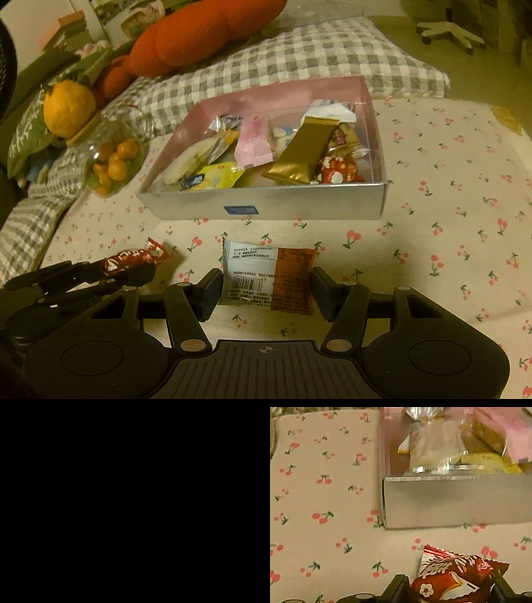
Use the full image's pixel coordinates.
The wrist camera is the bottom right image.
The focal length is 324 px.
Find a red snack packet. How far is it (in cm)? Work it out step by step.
Location: (450, 589)
Opposite edges: (415, 579), (486, 600)
Size in the image = √((486 - 415)² + (600 - 579)²) = 74 px
Physical size ≈ 3.1 cm
Distance from the camera = focal length · physical size / size in the image = 324 · 3.1 / 74 = 13.6 cm
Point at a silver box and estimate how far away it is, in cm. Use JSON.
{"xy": [493, 502], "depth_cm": 22.6}
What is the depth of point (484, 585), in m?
0.132
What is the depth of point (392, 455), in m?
0.296
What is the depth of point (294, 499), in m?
0.249
